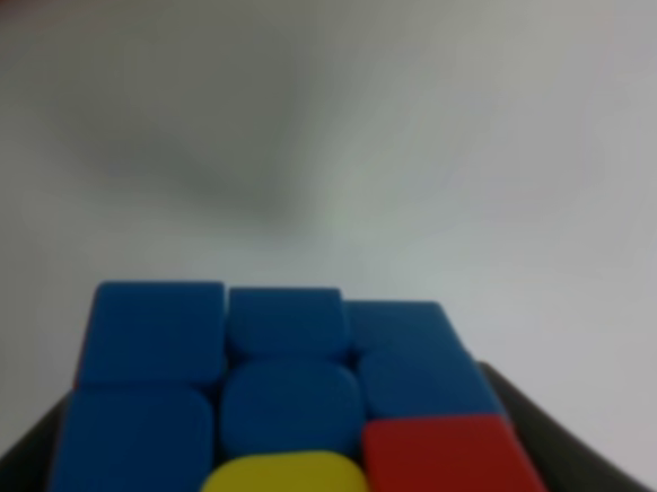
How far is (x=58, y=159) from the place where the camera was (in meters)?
0.199

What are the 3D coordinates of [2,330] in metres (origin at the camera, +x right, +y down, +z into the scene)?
(-0.098, 0.025, 0.211)

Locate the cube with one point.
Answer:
[281, 405]

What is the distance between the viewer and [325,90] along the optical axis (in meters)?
0.198

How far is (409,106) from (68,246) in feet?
0.353

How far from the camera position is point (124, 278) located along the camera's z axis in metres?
0.210

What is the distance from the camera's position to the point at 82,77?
194 mm

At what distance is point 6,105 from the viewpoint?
195 mm

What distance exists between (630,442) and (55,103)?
0.207m

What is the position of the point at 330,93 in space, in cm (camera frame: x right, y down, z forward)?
(0.0, -4.3, 19.8)

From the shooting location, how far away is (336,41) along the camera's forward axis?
0.195 meters

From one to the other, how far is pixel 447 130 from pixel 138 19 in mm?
91

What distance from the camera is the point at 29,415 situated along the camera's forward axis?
219 mm

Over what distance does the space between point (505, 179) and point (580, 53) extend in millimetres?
40

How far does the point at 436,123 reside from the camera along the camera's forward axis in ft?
0.659
